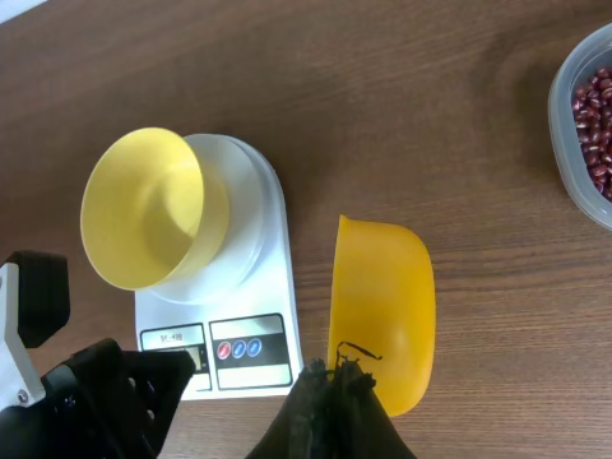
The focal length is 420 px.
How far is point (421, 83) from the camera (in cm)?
32.6
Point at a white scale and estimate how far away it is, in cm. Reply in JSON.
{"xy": [217, 314], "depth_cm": 33.4}
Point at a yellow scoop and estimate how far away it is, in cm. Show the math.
Location: (384, 306)
Edge pixels: (331, 313), (435, 319)
Apparent span = √((435 - 331)² + (319 - 313)²) = 104 px
Actual span ≈ 2.8 cm
Distance = focal length × actual span / apparent span = 420 × 2.8 / 104 = 11.3 cm
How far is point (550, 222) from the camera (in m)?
0.28
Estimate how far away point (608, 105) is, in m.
0.23
